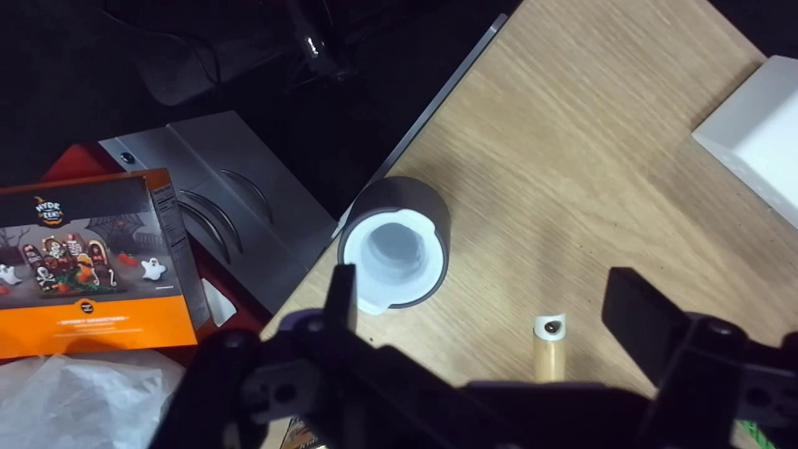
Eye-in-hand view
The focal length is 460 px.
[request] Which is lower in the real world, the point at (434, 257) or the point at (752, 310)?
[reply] the point at (752, 310)
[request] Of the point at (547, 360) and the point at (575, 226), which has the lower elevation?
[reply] the point at (575, 226)
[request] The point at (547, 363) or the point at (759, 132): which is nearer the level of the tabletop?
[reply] the point at (759, 132)
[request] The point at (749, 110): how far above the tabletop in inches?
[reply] 1.4 inches
